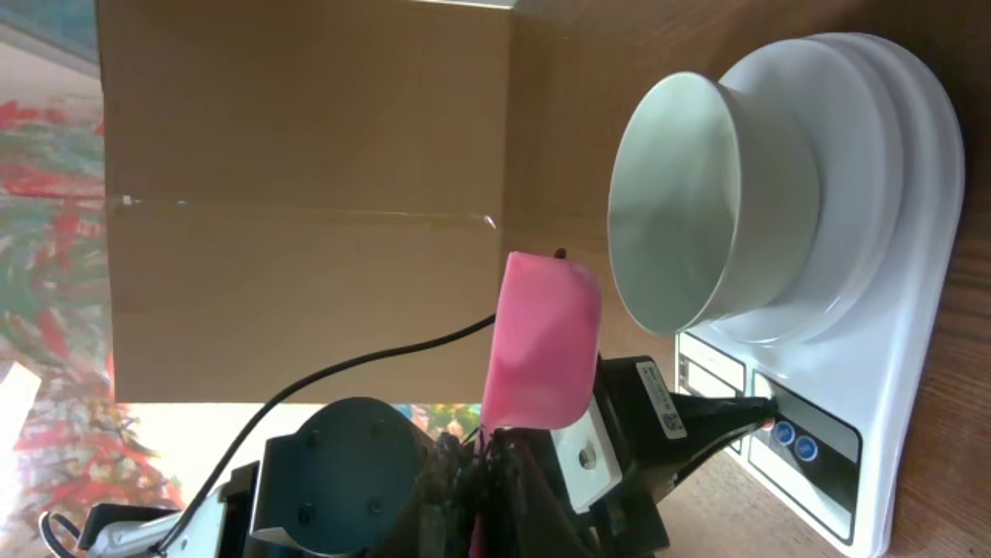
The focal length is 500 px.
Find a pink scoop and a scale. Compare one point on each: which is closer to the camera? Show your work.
Pink scoop: at (548, 315), depth ~ 10.5 cm
Scale: at (824, 351), depth ~ 21.7 cm
Depths: 10.5 < 21.7
Closer to the camera: pink scoop
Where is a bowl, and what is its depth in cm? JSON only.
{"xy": [714, 192], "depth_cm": 26.5}
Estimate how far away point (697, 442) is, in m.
0.228
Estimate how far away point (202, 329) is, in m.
0.995
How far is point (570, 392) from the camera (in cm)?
10.4
